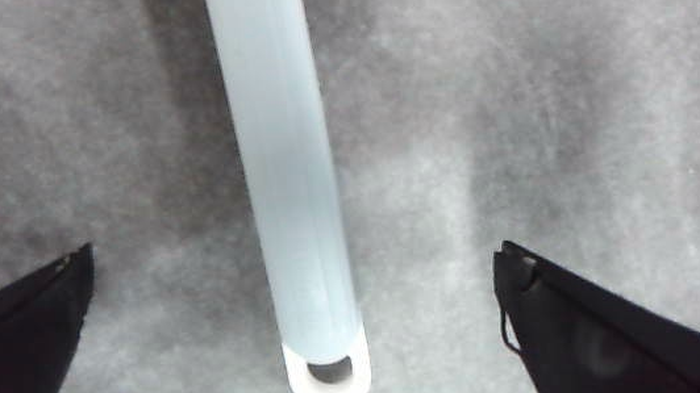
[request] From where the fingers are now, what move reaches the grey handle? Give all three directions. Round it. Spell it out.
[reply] Left by zero centimetres, up by three centimetres, back by zero centimetres
